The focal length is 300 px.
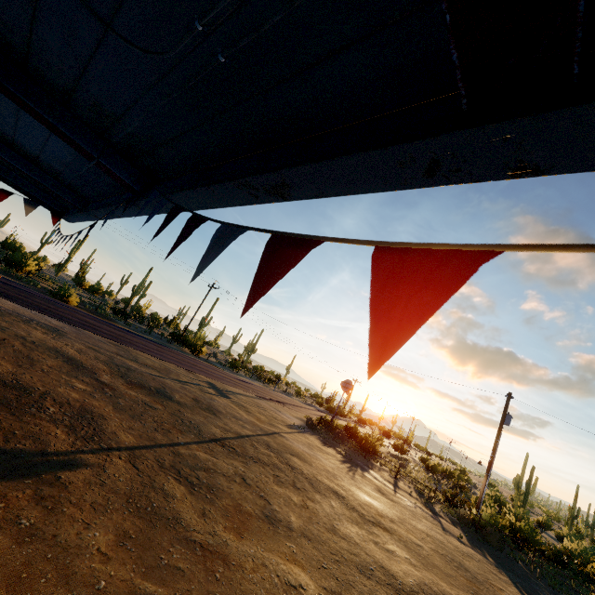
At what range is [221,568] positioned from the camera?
4637mm

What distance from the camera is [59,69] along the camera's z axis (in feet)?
7.66

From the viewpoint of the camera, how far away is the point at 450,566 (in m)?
9.54

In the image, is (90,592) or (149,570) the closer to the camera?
(90,592)

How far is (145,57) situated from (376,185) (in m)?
1.63

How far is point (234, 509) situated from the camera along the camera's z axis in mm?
6527

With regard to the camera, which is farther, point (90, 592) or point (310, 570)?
point (310, 570)

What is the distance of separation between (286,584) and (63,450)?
4639 mm

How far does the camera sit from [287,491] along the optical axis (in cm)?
884

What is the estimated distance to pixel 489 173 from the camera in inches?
43.5

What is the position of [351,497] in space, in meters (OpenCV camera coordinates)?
(2.02, 7.44, 11.05)

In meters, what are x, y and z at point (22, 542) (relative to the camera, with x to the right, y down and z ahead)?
(-3.23, 2.88, 3.49)

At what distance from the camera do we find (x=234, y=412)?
14828mm

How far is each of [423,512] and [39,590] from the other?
1647 centimetres

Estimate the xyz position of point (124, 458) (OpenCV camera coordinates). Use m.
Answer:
(-3.64, 3.38, 6.24)

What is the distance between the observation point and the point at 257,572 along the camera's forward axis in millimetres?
4938

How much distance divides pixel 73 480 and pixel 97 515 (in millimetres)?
835

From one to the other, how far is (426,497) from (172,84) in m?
23.2

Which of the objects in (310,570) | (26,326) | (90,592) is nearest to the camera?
(90,592)

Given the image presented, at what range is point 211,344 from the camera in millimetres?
68812

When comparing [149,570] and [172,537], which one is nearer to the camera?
[149,570]

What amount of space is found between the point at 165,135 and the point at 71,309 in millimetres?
22733

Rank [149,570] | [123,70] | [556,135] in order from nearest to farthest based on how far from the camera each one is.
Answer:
1. [556,135]
2. [123,70]
3. [149,570]
